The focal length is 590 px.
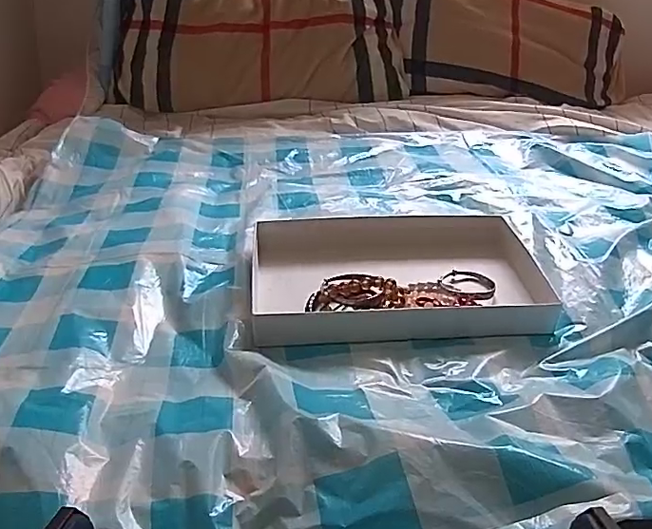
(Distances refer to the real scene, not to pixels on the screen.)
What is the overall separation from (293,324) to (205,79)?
856 millimetres

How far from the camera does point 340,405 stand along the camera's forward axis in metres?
0.415

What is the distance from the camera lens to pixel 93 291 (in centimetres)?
56.7

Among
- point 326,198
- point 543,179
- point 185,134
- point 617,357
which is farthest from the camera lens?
point 185,134

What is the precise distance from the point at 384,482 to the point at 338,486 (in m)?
0.029

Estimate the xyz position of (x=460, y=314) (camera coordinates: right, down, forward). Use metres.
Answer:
(0.121, 0.044, 0.516)

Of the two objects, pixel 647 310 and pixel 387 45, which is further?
pixel 387 45

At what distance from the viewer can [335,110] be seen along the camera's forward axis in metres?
1.200

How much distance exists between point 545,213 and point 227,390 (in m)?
0.499

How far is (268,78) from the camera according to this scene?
47.44 inches

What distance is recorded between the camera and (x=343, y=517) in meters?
0.322

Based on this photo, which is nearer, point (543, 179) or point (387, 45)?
point (543, 179)

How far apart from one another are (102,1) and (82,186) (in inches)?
20.50

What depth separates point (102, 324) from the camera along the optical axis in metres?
0.518

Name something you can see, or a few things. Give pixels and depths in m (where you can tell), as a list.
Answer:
- metal bangle (470,283)
- blue checked plastic sheet (181,416): 0.412 m

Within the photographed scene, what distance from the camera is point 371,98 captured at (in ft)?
4.070

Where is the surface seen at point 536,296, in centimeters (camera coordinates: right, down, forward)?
(21.7, 2.9, 57.9)

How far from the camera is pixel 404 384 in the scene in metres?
0.467
